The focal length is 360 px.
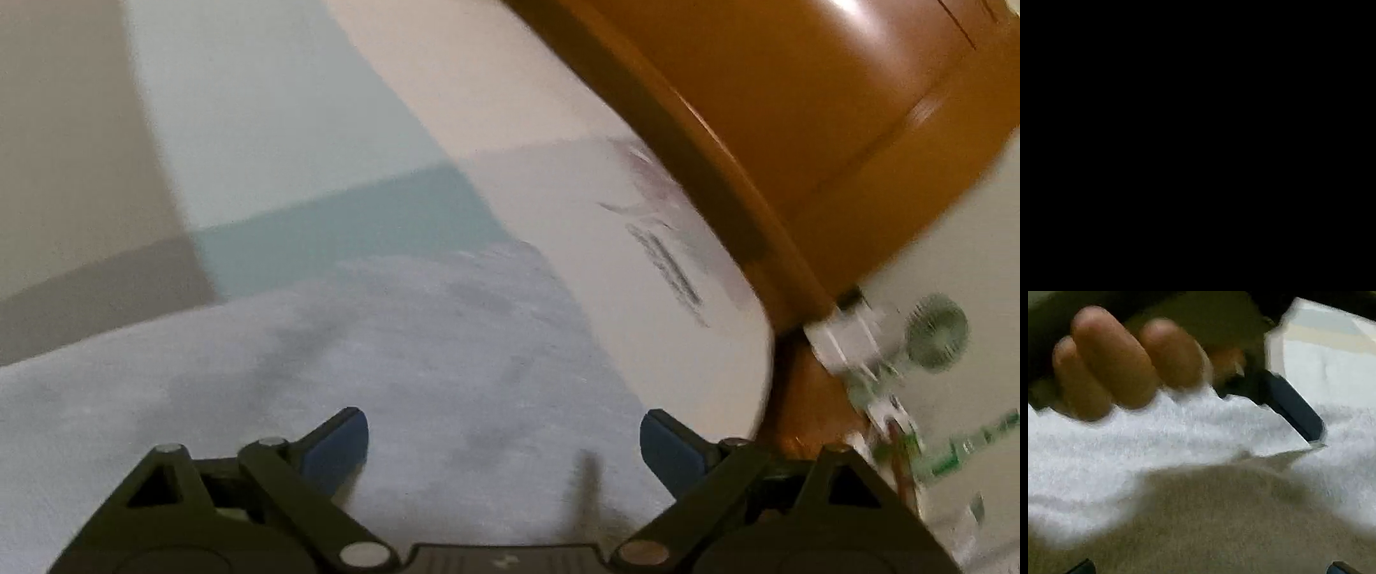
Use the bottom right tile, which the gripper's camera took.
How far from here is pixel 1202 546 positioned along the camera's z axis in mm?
162

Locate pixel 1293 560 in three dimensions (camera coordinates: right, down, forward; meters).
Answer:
(0.042, 0.058, 0.154)

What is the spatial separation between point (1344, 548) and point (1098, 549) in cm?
11.9

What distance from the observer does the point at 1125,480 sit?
20.7 centimetres

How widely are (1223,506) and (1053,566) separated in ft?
0.302

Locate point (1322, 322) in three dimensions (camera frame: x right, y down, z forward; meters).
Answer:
(0.246, -0.234, 0.693)

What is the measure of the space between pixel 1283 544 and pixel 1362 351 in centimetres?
45.6

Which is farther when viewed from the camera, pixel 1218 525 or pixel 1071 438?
pixel 1071 438

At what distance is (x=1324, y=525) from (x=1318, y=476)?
40 mm

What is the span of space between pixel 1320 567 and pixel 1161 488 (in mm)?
98

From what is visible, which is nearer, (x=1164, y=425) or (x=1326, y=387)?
(x=1164, y=425)

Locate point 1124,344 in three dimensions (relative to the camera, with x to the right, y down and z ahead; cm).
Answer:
(-2.4, -2.7, 10.6)

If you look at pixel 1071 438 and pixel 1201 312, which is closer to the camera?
pixel 1201 312

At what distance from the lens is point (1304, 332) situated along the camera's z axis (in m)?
0.587

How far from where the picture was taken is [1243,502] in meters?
0.190

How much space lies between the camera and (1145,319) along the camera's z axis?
11.6cm

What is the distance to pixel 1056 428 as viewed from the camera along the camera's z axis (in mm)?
261

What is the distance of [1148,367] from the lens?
11.3 centimetres

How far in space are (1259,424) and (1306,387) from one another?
12.6 centimetres

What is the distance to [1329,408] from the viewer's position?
28.0 cm

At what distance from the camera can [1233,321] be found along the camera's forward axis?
129 mm

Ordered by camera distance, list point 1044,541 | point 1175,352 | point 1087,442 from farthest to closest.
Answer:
point 1087,442 > point 1044,541 > point 1175,352

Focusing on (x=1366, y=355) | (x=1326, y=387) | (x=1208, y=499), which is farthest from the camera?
(x=1366, y=355)
